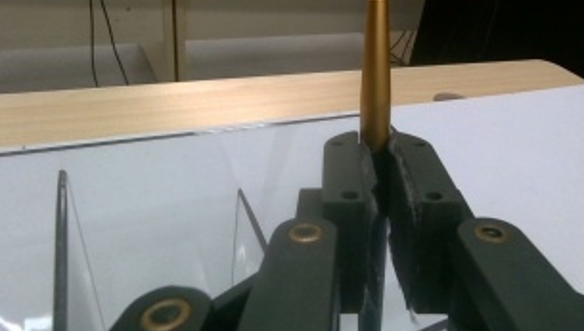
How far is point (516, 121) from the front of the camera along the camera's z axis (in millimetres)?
347

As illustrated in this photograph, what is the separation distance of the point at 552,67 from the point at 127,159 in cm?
58.6

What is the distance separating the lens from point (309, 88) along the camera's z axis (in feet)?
1.266

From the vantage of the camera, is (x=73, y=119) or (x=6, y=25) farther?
(x=6, y=25)

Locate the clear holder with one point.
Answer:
[150,247]

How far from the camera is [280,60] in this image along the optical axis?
173.8 centimetres

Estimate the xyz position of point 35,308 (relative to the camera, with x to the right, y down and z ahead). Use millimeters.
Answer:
(-97, 54, 172)

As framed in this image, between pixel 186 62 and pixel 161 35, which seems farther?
pixel 186 62

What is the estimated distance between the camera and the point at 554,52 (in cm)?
115.2

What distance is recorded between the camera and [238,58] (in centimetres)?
162.3

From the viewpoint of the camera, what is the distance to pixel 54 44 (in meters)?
1.221

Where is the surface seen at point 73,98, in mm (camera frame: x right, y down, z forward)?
(-160, -50, 323)

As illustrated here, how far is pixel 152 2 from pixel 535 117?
1.198 meters

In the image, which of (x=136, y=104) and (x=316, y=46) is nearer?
(x=136, y=104)

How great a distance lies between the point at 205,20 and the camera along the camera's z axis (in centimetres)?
138.5

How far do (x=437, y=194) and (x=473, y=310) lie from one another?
2.1 cm

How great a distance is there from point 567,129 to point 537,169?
9.4 cm

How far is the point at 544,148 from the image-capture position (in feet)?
1.045
